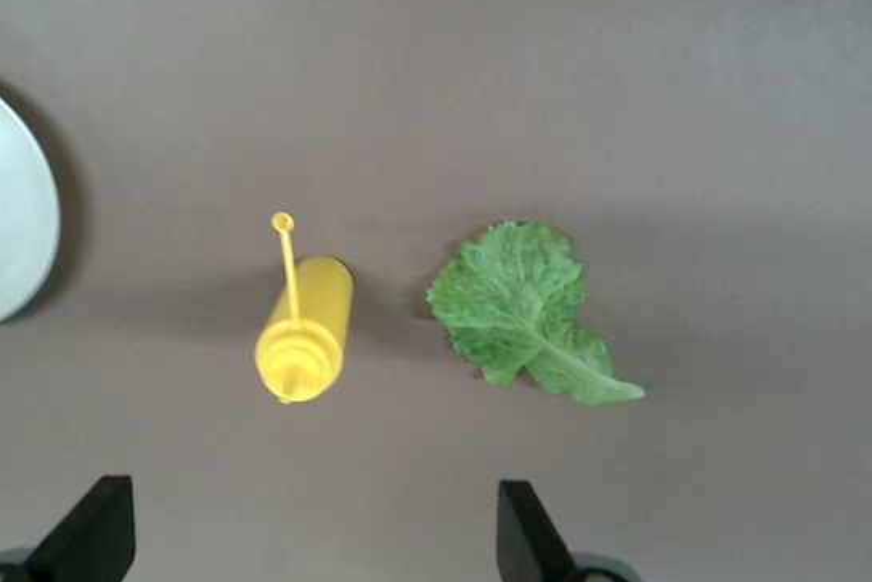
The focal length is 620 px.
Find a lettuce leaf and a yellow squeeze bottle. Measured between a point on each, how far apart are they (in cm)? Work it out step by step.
Lettuce leaf: at (509, 296), depth ~ 45.2 cm
Yellow squeeze bottle: at (299, 349), depth ~ 32.8 cm
Offset in the image plane ~ 14.2 cm
Depth offset = 45.2 - 32.8 = 12.4 cm
Distance = sqrt(offset in the image plane**2 + depth offset**2) = sqrt(14.2**2 + 12.4**2) = 18.9 cm
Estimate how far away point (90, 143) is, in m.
0.450
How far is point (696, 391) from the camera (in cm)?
48.8
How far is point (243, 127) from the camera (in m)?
0.444
